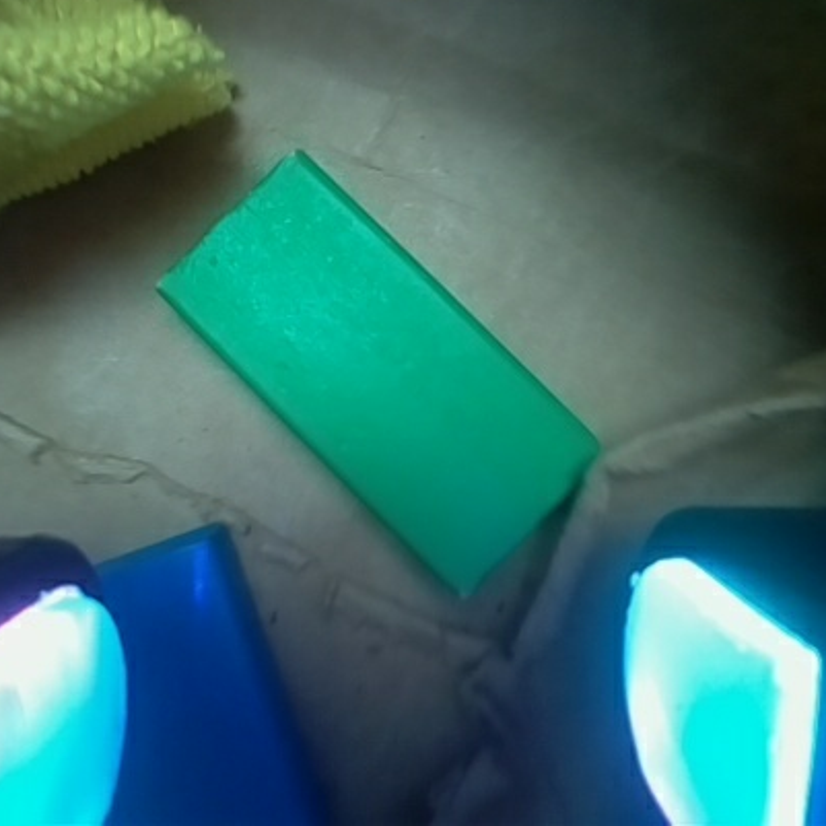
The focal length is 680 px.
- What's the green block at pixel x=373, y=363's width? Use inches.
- 1.1 inches
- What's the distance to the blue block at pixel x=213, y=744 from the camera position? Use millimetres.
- 89 millimetres
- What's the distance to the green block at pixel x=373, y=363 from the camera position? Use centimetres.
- 9.2 centimetres
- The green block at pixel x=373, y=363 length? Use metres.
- 0.058 metres
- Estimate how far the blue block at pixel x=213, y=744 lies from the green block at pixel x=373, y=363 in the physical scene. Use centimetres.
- 5.6 centimetres
